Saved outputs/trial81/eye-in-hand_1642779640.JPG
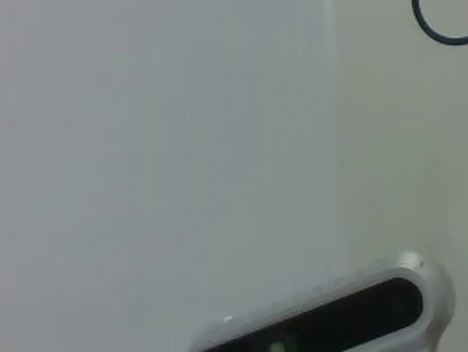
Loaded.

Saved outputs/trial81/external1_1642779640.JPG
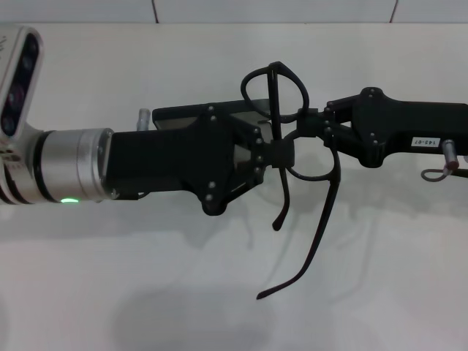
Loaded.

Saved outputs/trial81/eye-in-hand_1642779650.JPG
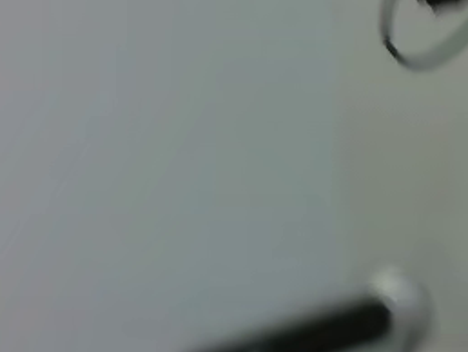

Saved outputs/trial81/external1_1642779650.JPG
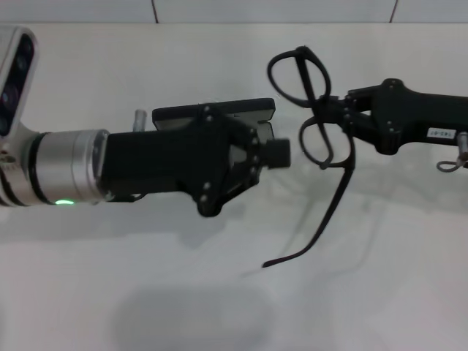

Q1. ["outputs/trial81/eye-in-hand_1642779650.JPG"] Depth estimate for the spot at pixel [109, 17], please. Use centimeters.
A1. 81.8

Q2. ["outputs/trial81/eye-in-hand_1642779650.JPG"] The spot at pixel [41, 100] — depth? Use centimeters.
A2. 81.4

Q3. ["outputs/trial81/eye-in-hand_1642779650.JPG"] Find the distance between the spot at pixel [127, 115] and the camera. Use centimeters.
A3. 80.9

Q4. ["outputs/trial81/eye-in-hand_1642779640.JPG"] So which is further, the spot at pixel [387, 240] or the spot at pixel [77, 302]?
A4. spot at pixel [387, 240]

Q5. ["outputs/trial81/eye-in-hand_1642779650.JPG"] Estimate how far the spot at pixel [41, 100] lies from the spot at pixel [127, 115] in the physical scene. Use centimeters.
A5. 6.3

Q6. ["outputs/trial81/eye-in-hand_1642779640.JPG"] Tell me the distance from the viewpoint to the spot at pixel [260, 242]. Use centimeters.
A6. 78.7

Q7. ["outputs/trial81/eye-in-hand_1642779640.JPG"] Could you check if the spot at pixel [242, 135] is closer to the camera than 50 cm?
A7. no

